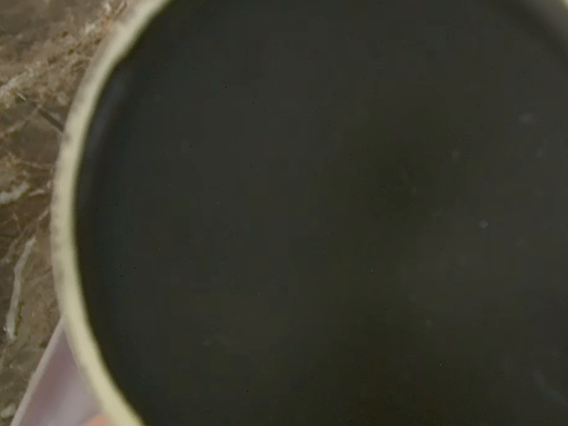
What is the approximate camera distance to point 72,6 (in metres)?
0.173

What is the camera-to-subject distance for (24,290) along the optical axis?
0.600 feet

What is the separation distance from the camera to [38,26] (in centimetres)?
17.6

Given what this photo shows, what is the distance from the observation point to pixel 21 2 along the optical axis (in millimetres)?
177

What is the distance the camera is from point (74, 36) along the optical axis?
173mm

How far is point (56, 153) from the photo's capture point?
0.177 m

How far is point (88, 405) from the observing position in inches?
6.89

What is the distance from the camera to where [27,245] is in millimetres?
182
